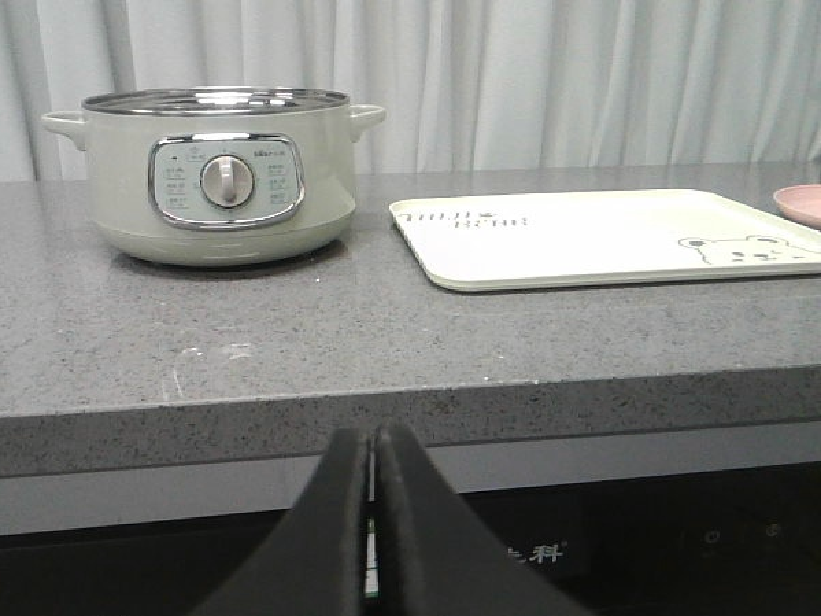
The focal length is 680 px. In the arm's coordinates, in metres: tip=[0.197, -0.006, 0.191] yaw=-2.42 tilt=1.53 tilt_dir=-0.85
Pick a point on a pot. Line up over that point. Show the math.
Pot: pixel (207, 174)
Where the gripper would land: below the image
Gap right in the image ≈ -0.116 m
Gap up in the image ≈ 0.418 m
Image right, in the arm's axes = (cos(yaw), sin(yaw)) = (cos(-2.42), sin(-2.42)) = (-0.751, -0.661)
Image up, in the arm's axes = (-sin(yaw), cos(yaw)) = (0.661, -0.751)
Move = gap right * image right + gap up * image up = -0.116 * (-0.751, -0.661) + 0.418 * (0.661, -0.751) = (0.363, -0.237) m
New position = tip + move = (0.197, -0.006) + (0.363, -0.237) = (0.560, -0.243) m
Distance to move = sqrt(0.363^2 + (-0.237)^2) = 0.434 m
Lined up to begin with (within 0.02 m)? 0.434 >= 0.02, so no
